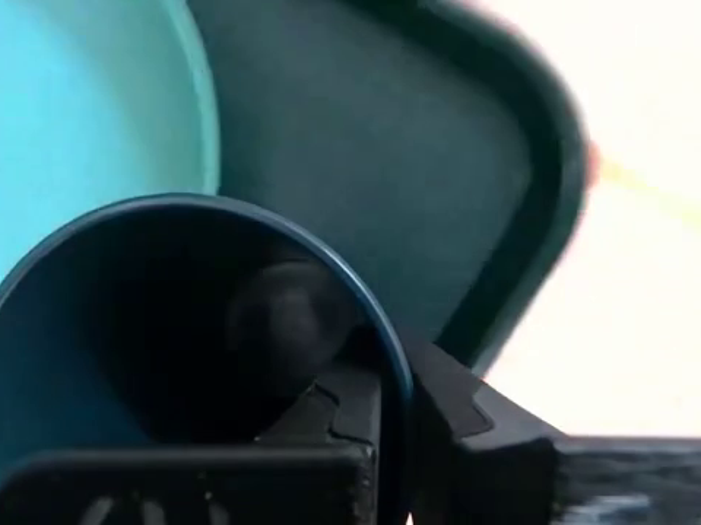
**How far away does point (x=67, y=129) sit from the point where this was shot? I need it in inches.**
around 8.2 in

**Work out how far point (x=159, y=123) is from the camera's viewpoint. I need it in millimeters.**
around 204 mm

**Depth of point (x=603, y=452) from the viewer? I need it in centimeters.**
around 3.5 cm

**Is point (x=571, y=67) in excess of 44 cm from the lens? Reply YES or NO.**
NO

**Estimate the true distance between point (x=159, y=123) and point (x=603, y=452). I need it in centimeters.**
around 21.1 cm

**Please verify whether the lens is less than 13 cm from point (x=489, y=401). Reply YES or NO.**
YES

